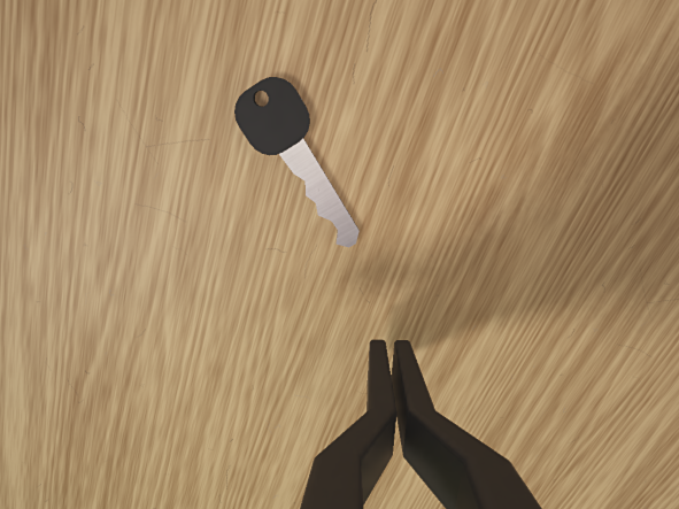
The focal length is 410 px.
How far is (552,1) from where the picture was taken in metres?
0.103

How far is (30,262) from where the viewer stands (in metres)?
0.123

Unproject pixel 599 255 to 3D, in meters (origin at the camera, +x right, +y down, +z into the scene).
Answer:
(0.083, 0.000, 0.130)

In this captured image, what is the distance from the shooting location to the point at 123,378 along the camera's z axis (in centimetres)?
14.0

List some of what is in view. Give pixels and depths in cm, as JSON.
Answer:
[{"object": "key", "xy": [288, 141], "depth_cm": 11.0}]

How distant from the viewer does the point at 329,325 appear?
0.136 metres

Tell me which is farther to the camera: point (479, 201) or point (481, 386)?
point (481, 386)

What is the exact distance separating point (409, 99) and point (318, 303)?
2.66 inches

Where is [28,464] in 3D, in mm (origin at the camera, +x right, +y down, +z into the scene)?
(-118, 80, 153)

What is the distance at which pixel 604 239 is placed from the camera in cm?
12.8

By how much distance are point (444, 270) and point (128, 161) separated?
0.325ft

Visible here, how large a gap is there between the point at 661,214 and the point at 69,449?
219 millimetres

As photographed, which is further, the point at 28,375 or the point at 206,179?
the point at 28,375

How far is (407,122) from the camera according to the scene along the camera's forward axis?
0.112 metres

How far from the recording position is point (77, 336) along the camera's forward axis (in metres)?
0.134

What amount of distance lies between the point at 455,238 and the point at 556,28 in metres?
0.061

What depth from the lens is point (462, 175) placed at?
0.118 metres
